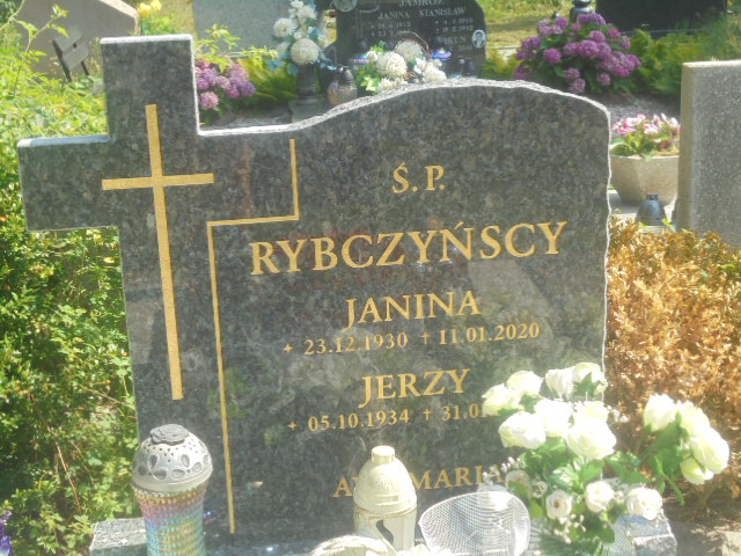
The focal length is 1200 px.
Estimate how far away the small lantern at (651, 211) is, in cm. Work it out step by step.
Endpoints: (651, 193), (651, 229)
Real size ≈ 12.8 cm
Size in pixels = 229 - 193 = 36 px
Distance from the camera = focal length × real size / size in pixels = 1200 × 12.8 / 36 = 426.7 cm
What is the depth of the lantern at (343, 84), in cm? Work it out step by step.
Endpoints: (342, 66), (342, 103)
Real size ≈ 18.0 cm
Size in pixels = 103 - 66 = 37 px
Distance from the camera = focal length × real size / size in pixels = 1200 × 18.0 / 37 = 583.8 cm
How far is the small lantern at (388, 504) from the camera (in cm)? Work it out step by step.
Endpoints: (389, 445), (383, 541)
Real size ≈ 15.5 cm
Size in pixels = √((389 - 383)² + (541 - 445)²) = 96 px
Distance from the camera = focal length × real size / size in pixels = 1200 × 15.5 / 96 = 193.8 cm
